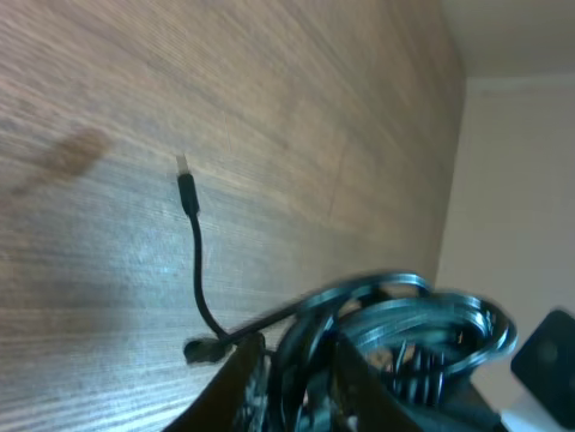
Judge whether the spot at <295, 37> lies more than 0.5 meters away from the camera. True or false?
false
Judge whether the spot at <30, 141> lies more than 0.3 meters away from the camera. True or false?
false
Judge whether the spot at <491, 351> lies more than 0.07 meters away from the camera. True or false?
true
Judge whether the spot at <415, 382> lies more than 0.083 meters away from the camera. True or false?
true
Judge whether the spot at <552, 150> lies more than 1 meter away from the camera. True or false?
false
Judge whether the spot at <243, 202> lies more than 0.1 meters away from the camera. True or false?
true
